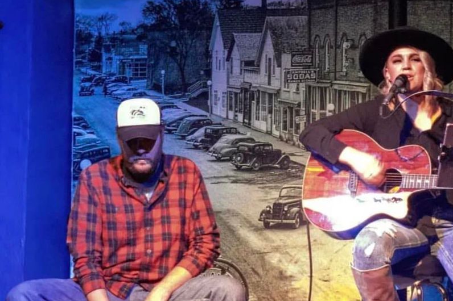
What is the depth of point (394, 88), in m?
3.832
